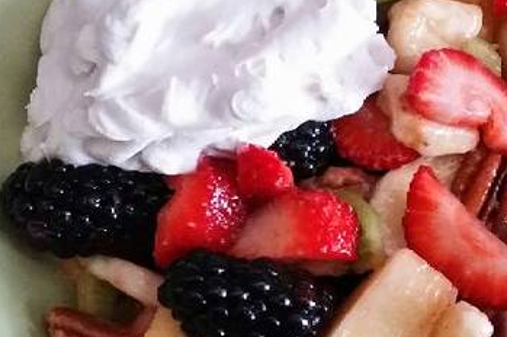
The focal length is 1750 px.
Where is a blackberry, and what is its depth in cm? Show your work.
Location: (249, 305)
Edge pixels: (161, 285), (326, 324)
Apparent size = √((326 − 161)² + (324 − 285)²) = 170 px
True size ≈ 3.0 cm
Depth = focal length × true size / apparent size = 1750 × 3.0 / 170 = 30.9 cm
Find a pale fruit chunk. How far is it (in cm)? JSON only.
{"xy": [381, 333], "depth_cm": 31.6}
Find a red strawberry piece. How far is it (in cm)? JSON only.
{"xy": [464, 247], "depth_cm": 32.2}
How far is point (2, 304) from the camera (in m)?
0.330
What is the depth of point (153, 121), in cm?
32.5
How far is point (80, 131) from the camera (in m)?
0.330
